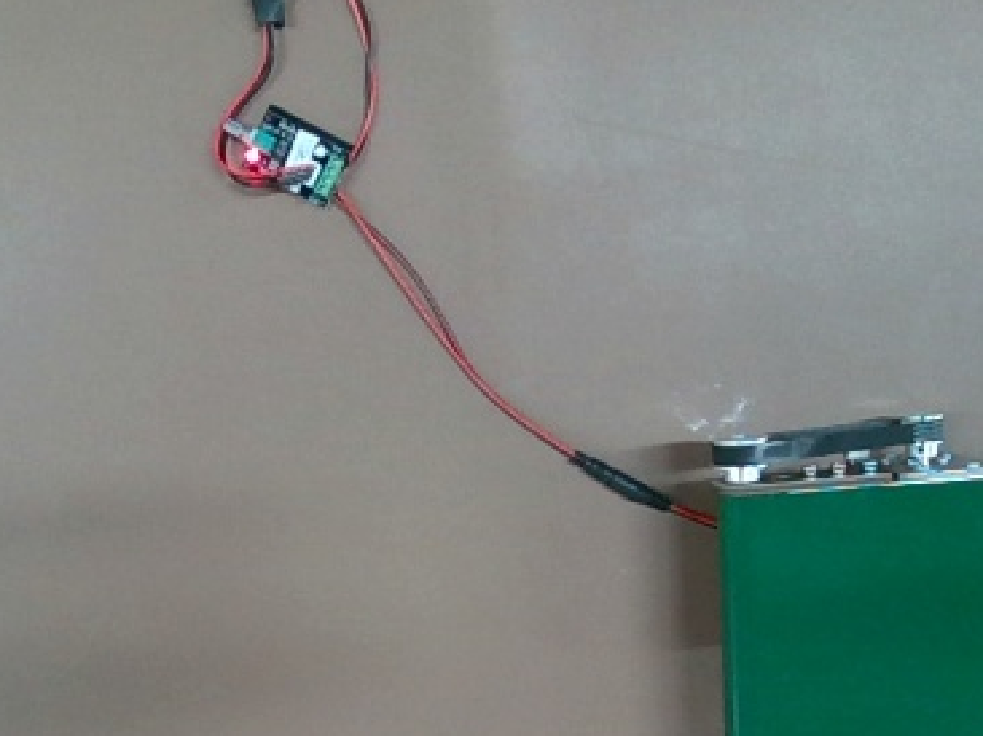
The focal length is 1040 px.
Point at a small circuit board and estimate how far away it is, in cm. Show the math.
Position in the image: (291, 141)
Edge pixels: (253, 134), (339, 177)
Span in pixels = √((339 − 253)² + (177 − 134)²) = 96 px
Actual span ≈ 5.0 cm
Depth = focal length × actual span ÷ span in pixels = 1040 × 5.0 ÷ 96 = 54.2 cm
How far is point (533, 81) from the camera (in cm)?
53.4
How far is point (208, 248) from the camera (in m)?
0.557
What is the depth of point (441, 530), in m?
0.582
